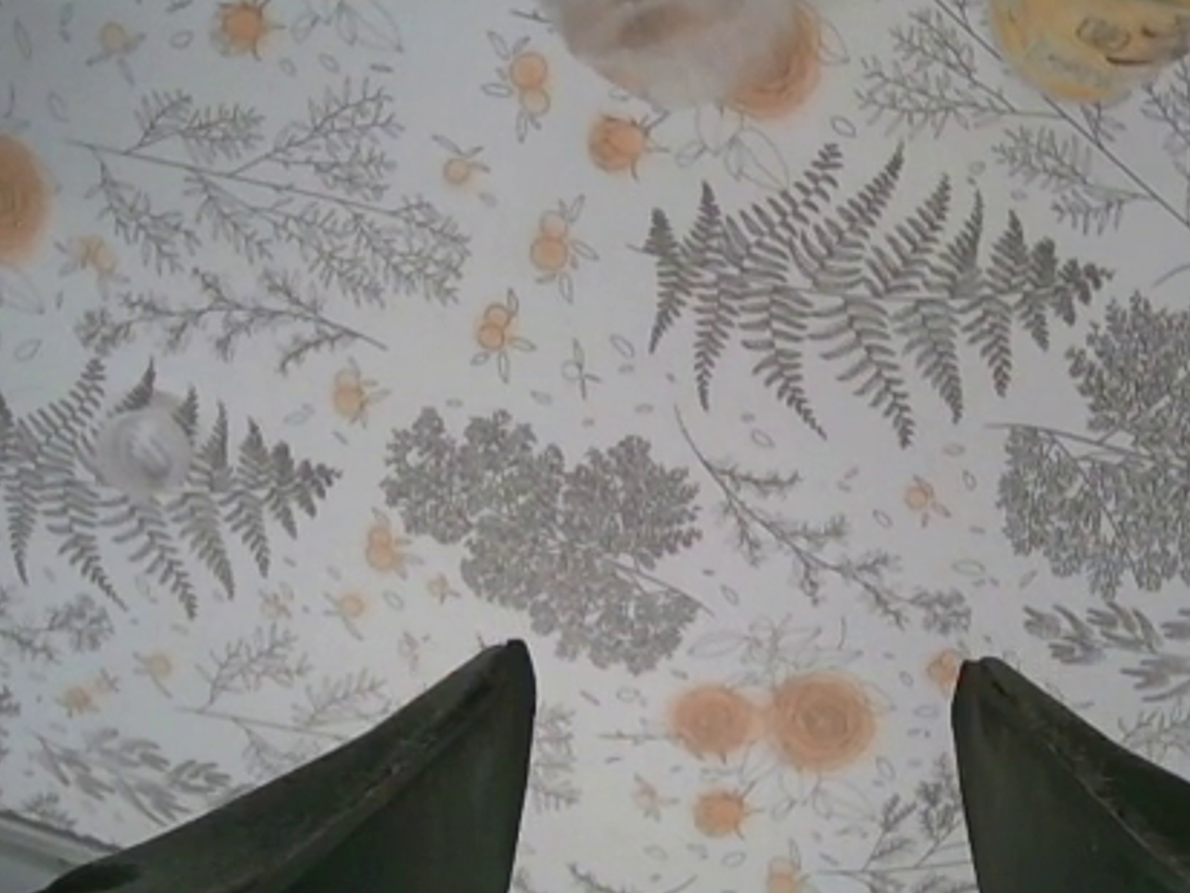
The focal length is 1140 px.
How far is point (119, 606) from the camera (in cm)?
45.3
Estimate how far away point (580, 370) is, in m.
0.41
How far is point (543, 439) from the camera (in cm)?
41.6
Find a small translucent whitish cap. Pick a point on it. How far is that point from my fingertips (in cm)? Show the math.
Where the fingertips would meet: at (741, 674), depth ≈ 14.9 cm
Small translucent whitish cap: at (145, 447), depth ≈ 43.5 cm
Forward = object depth − fingertip depth = 43.5 − 14.9 = 28.6 cm
Right of the fingertips ≈ -23.4 cm
Down from the fingertips ≈ -5.0 cm
Straight-line distance = √(forward² + right² + down²) = √(28.6² + (-23.4)² + (-5.0)²) = 37.3 cm
